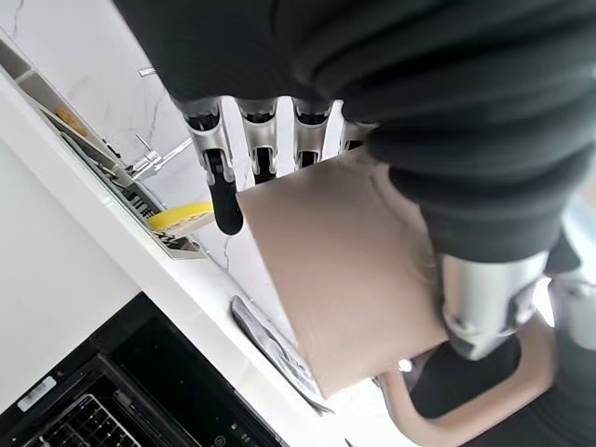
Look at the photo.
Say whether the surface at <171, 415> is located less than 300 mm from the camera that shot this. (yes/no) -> No.
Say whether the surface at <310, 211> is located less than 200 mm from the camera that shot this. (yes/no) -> Yes.
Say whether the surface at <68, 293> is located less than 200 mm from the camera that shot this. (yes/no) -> No.
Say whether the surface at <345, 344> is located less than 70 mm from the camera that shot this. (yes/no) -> No.
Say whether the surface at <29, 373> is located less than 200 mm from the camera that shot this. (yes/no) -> No.
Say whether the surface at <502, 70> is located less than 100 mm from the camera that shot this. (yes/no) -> Yes.
